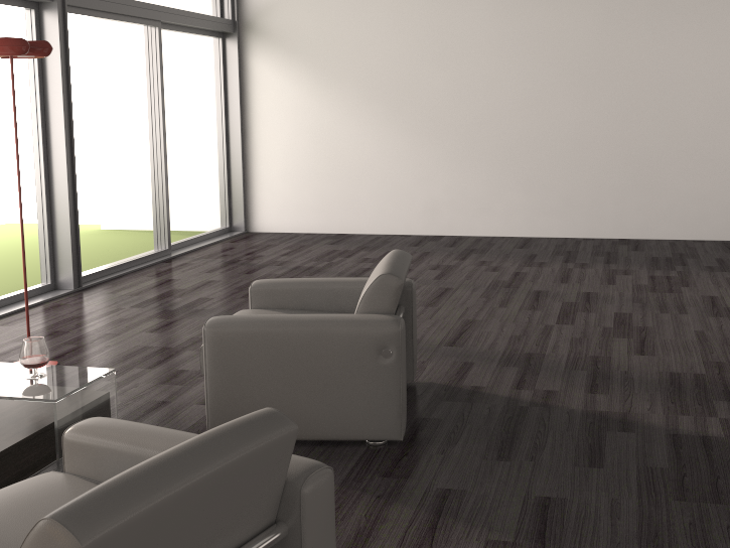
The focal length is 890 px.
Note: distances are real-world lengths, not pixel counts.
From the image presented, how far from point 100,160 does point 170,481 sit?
368 inches

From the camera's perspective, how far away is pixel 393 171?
9.60 m

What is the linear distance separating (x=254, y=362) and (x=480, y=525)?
46.8 inches

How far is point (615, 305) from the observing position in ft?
20.2

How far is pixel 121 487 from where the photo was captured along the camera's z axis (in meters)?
1.76

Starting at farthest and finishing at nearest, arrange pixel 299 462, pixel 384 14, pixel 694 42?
pixel 384 14, pixel 694 42, pixel 299 462

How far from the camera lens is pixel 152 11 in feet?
26.5

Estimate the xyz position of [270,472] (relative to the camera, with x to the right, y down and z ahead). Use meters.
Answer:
(-0.21, 0.45, 2.11)

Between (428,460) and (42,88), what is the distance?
15.6 ft

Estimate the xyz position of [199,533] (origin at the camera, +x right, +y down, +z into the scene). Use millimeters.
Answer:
(-343, 539, 1949)

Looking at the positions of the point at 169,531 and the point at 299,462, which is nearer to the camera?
the point at 169,531

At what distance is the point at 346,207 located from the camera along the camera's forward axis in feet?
32.2

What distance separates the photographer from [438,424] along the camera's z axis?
4.03 m

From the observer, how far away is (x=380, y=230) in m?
9.78

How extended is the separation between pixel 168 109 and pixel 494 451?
7547 mm

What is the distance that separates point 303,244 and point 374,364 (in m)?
5.60

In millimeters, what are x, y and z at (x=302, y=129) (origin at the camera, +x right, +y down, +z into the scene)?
(-688, -1593, 9809)

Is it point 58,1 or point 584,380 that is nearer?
point 584,380

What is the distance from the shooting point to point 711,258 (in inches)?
308

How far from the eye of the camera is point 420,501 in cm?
328

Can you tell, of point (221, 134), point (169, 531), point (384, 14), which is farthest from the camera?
point (221, 134)

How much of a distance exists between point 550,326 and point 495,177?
3.91 m

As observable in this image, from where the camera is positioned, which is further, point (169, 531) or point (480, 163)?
point (480, 163)
